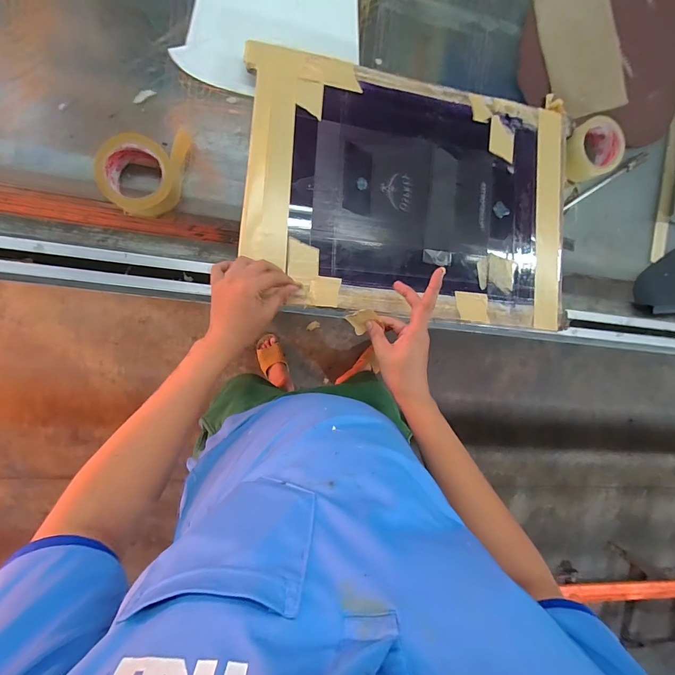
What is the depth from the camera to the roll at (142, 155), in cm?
51.4
